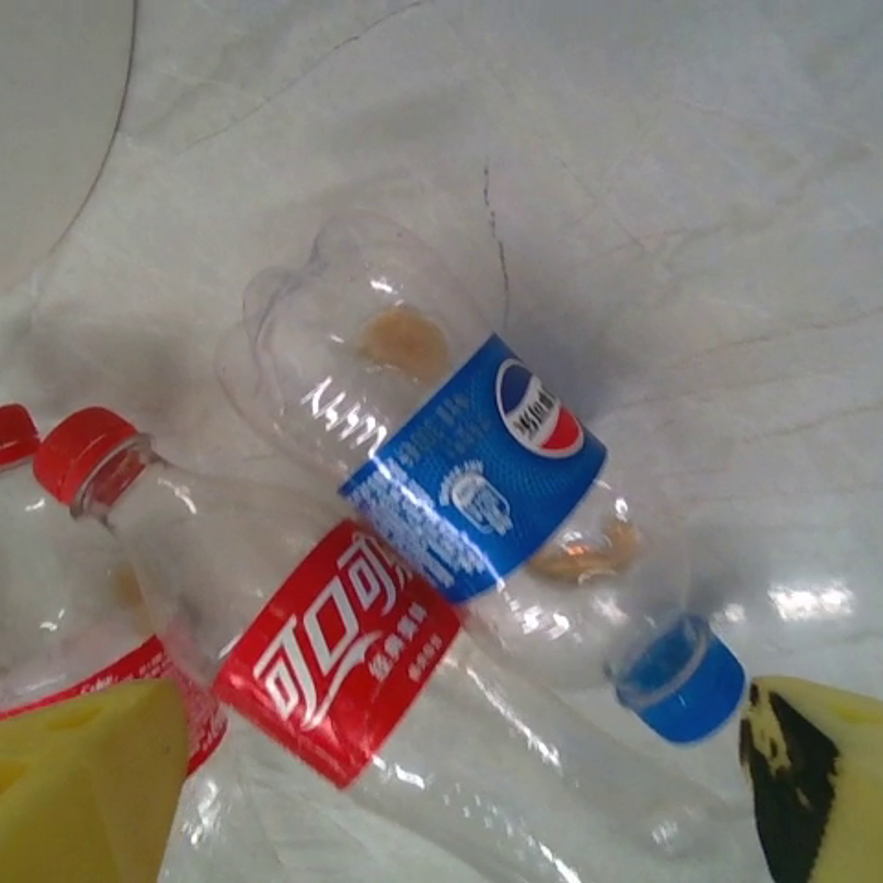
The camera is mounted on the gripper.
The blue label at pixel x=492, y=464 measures 5.3 centimetres across.
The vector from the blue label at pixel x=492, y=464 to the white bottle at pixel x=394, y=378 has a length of 3.1 centimetres.
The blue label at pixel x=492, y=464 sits 16.1 centimetres from the camera.
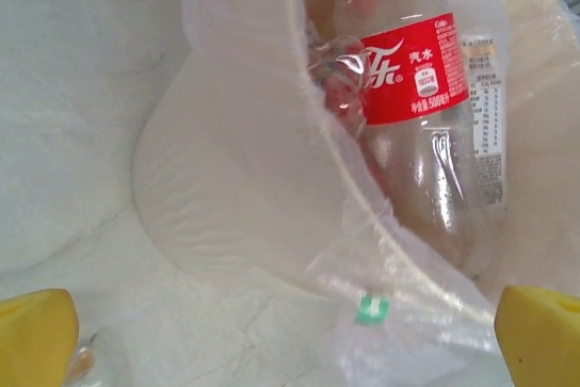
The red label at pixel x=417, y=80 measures 4.9 centimetres across.
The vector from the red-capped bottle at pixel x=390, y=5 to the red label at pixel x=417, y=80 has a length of 4.6 centimetres.
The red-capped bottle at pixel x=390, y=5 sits 22.2 centimetres from the camera.
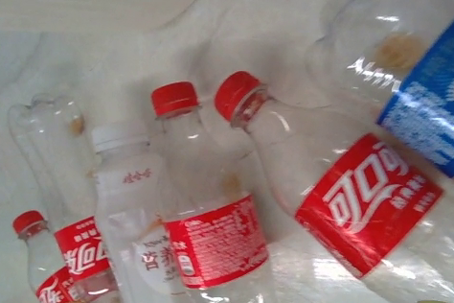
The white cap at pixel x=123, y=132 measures 1.8 centimetres across.
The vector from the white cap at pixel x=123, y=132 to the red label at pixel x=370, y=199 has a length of 18.6 centimetres.
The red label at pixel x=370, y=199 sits 16.8 centimetres from the camera.
